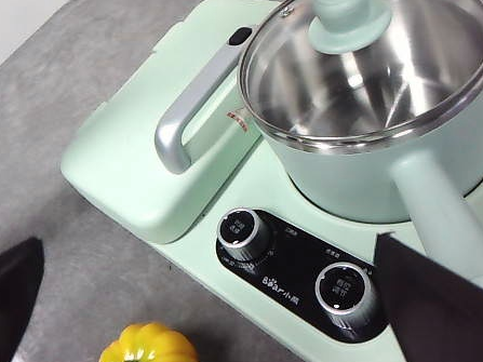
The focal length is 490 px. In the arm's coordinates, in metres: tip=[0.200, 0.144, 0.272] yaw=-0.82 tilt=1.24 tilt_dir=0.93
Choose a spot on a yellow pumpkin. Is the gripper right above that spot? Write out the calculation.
Yellow pumpkin: pixel (152, 360)
Where the gripper would land: below the picture
Error right in the picture ≈ -0.142 m
Error up in the picture ≈ 0.071 m
Picture right, in the arm's axes = (cos(yaw), sin(yaw)) = (cos(-0.82), sin(-0.82)) = (0.682, -0.731)
Picture up, in the arm's axes = (-sin(yaw), cos(yaw)) = (0.731, 0.682)
Move = error right * picture right + error up * picture up = -0.142 * (0.682, -0.731) + 0.071 * (0.731, 0.682) = (-0.045, 0.152) m
Goal = tip + move = (0.200, 0.144) + (-0.045, 0.152) = (0.155, 0.296) m
Distance to move = sqrt((-0.045)^2 + 0.152^2) = 0.159 m
Lined up (within 0.02 m)? 0.159 >= 0.02, so no
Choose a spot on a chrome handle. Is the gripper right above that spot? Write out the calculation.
Chrome handle: pixel (193, 97)
Where the gripper would land: below the picture
Error right in the picture ≈ -0.071 m
Error up in the picture ≈ 0.227 m
Picture right, in the arm's axes = (cos(yaw), sin(yaw)) = (cos(-0.82), sin(-0.82)) = (0.682, -0.731)
Picture up, in the arm's axes = (-sin(yaw), cos(yaw)) = (0.731, 0.682)
Move = error right * picture right + error up * picture up = -0.071 * (0.682, -0.731) + 0.227 * (0.731, 0.682) = (0.118, 0.207) m
Goal = tip + move = (0.200, 0.144) + (0.118, 0.207) = (0.318, 0.351) m
Distance to move = sqrt(0.118^2 + 0.207^2) = 0.238 m
Lined up (within 0.02 m)? 0.238 >= 0.02, so no
